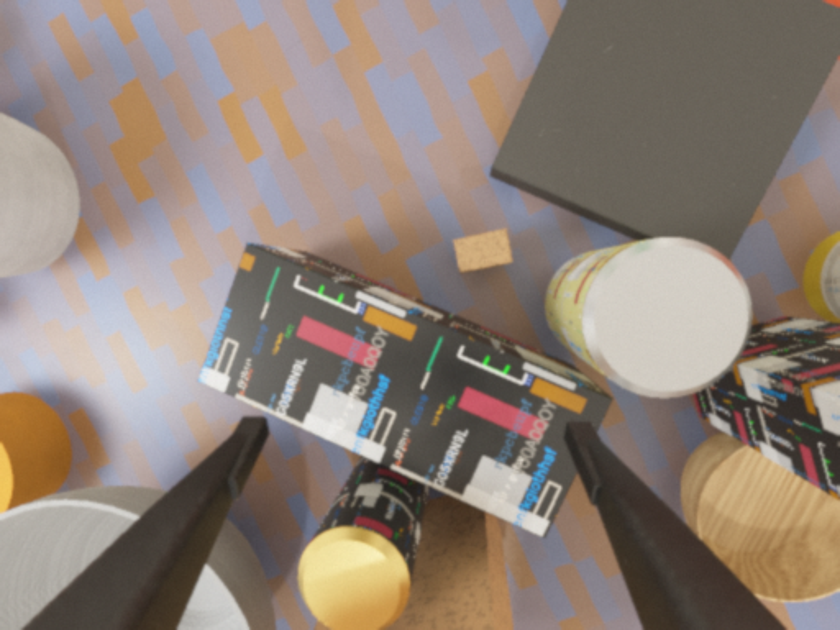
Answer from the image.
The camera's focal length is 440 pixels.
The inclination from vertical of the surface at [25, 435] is 0°.
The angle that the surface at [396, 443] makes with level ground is 0°.
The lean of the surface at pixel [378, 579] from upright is 90°.
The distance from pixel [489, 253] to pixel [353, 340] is 9.4cm.
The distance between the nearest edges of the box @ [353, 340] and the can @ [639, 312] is 0.8cm.
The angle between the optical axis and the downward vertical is 8°.
